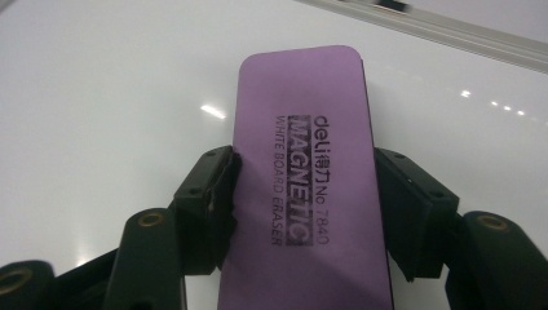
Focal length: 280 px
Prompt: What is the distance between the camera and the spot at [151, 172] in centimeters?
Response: 13.4 centimetres

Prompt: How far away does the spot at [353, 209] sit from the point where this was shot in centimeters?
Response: 8.0 centimetres

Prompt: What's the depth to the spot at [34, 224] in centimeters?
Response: 13.0 centimetres

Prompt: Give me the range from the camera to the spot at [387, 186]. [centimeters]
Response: 8.1 centimetres

